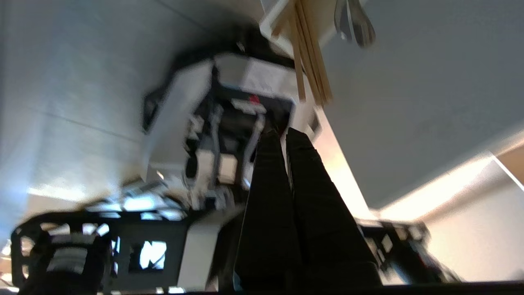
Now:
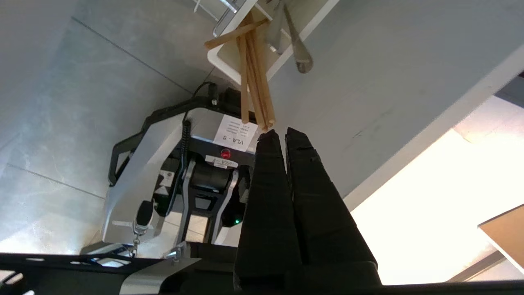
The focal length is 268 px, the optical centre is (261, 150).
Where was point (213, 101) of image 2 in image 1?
[240, 46]
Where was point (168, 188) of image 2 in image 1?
[198, 134]
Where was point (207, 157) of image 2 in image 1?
[235, 104]
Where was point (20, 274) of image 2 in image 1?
[106, 227]
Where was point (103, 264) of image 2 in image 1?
[167, 216]
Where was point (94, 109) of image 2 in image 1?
[115, 55]
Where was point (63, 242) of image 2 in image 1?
[104, 178]
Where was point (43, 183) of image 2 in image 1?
[78, 129]
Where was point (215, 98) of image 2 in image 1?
[240, 41]
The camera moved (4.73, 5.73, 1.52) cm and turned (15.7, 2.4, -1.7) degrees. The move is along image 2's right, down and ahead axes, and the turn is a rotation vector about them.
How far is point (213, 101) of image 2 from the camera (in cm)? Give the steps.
Match in image 1: (240, 46)
Lens distortion: small
With the camera's turn undone = (240, 46) rotated by (-15.7, -2.4, 1.7) degrees = (232, 123)
Disparity in y = 123 - 101 = 22 px
Pixels from centre = 123 - 150 = -27 px
Depth = (focal length * move down - pixels from centre * move ahead) / disparity = (268 * 5.73 - (-27) * 1.52) / 22 = (1535.64 - (-41.04)) / 22 = 1576.68 / 22 = 71.7 cm
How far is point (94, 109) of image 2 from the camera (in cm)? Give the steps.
Match in image 1: (115, 55)
Lens distortion: small
With the camera's turn undone = (115, 55) rotated by (-15.7, -2.4, 1.7) degrees = (111, 127)
Disparity in y = 127 - 109 = 18 px
Pixels from centre = 127 - 150 = -23 px
Depth = (focal length * move down - pixels from centre * move ahead) / disparity = (268 * 5.73 - (-23) * 1.52) / 18 = (1535.64 - (-34.96)) / 18 = 1570.6 / 18 = 87.3 cm
